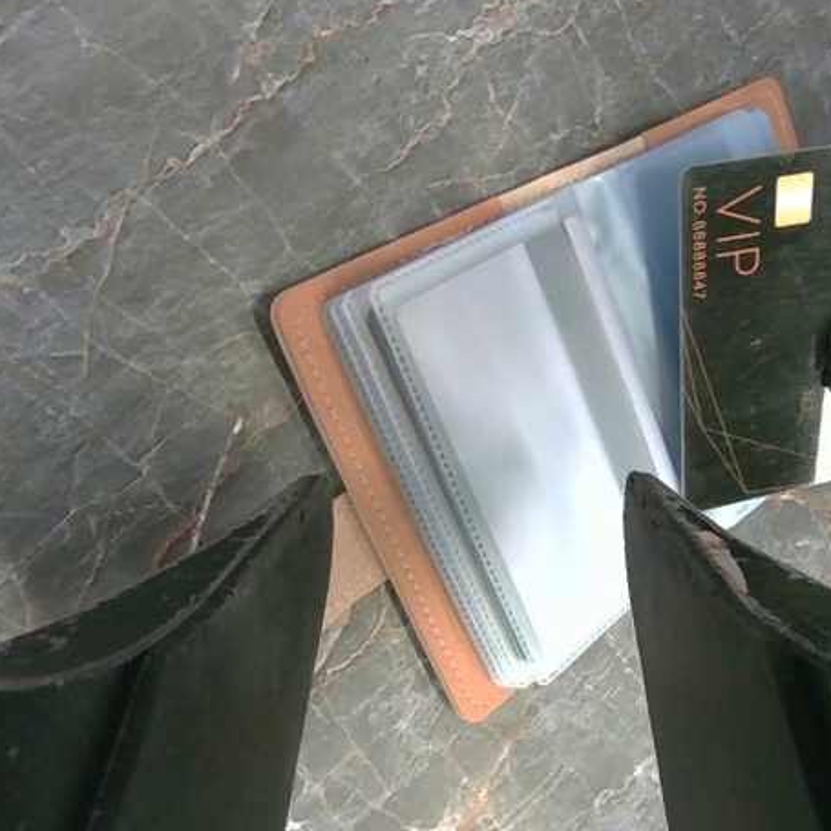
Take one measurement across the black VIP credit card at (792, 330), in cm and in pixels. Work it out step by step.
Physical span ≈ 7.9 cm
Edge pixels: (792, 154), (792, 486)
Apparent span = 486 - 154 = 332 px
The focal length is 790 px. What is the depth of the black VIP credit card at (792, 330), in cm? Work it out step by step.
Distance from the camera = focal length · physical span / apparent span = 790 · 7.9 / 332 = 18.8 cm
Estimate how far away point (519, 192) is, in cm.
17.9
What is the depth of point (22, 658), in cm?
7.0
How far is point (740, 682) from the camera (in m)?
0.080
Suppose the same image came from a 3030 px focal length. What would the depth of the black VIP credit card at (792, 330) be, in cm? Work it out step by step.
Distance from the camera = focal length · physical span / apparent span = 3030 · 7.9 / 332 = 72.1 cm
